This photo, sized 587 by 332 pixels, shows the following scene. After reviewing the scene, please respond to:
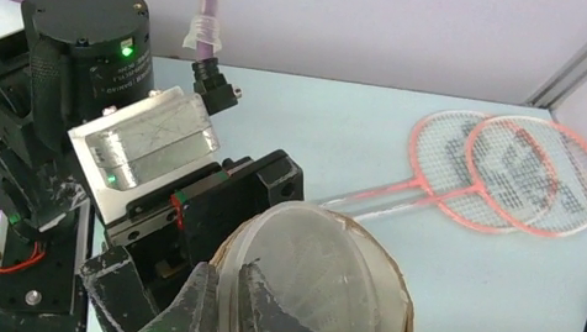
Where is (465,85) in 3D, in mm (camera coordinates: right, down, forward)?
(277, -129, 922)

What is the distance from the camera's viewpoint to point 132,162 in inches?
8.13

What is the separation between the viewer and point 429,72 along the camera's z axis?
2.901 ft

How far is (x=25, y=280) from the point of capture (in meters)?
0.488

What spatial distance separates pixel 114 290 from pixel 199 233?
47 mm

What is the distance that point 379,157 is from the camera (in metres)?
0.747

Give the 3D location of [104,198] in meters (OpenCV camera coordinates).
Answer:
(-0.081, 0.013, 0.218)

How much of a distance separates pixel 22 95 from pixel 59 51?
0.088 meters

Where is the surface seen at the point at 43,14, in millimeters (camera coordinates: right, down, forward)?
(-121, -74, 250)

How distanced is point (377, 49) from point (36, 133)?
61.4 centimetres

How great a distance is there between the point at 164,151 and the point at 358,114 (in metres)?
0.592

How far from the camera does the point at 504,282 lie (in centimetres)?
70.2

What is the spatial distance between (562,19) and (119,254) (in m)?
0.803

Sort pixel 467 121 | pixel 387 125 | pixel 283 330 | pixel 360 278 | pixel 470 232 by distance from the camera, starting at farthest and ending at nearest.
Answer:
pixel 467 121 > pixel 387 125 > pixel 470 232 > pixel 360 278 > pixel 283 330

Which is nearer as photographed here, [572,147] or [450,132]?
[450,132]

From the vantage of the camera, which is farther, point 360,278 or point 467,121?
point 467,121

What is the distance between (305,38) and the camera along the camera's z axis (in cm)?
79.0

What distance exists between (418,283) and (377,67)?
357 millimetres

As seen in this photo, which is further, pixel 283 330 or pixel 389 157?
pixel 389 157

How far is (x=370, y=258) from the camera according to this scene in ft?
0.535

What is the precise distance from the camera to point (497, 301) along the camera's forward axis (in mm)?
680

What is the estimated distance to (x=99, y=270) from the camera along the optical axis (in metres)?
0.208

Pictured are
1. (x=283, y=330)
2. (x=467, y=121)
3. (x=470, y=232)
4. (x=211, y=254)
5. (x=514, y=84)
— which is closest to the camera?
(x=283, y=330)
